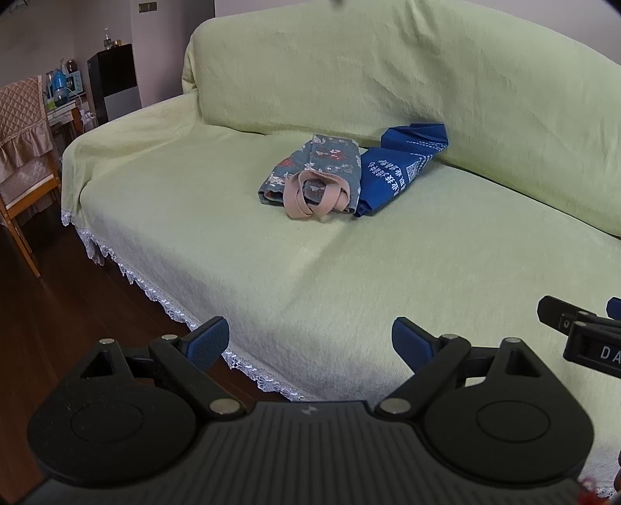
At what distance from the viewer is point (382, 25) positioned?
53.5cm

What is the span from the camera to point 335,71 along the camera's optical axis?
2.185 feet

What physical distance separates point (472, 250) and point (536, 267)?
0.132 meters

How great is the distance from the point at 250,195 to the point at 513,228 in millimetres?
541

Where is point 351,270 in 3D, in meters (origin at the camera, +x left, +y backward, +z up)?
(-0.055, -0.414, -0.017)

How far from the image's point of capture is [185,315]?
562 millimetres

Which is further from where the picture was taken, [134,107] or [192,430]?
[134,107]

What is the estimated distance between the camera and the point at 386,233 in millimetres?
473

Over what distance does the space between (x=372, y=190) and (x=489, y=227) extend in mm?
241

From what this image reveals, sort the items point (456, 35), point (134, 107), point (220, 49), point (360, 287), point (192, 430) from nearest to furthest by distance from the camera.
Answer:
1. point (192, 430)
2. point (360, 287)
3. point (456, 35)
4. point (220, 49)
5. point (134, 107)

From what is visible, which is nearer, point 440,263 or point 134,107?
point 440,263

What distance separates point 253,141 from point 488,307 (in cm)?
78.0

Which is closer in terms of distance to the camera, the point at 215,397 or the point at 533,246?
the point at 215,397

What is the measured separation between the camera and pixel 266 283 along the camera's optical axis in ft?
1.328

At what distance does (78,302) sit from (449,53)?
1534 millimetres

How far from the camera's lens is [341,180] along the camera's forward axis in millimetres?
503

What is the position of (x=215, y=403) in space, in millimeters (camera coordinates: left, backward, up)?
(24, -62, -35)

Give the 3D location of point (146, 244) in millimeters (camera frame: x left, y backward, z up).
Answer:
(336, -519, 28)

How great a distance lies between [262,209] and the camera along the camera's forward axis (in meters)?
0.537

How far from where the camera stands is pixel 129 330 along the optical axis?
85.0cm

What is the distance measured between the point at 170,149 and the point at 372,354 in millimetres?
897

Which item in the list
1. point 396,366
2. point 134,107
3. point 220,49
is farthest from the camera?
point 134,107

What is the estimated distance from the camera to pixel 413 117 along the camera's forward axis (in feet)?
2.139
